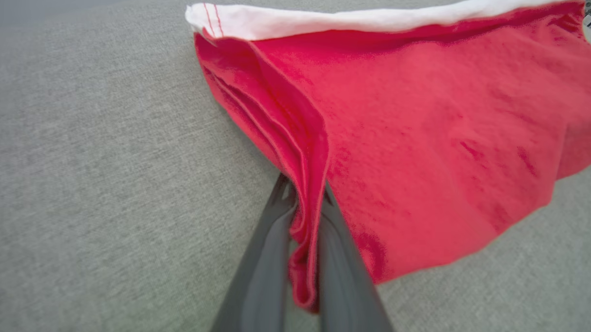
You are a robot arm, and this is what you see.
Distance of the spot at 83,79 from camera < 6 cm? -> no
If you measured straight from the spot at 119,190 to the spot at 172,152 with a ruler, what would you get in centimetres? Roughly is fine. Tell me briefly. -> Somewhere around 3 cm.
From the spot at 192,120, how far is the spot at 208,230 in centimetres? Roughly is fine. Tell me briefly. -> About 6 cm.
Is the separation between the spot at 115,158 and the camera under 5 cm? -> no
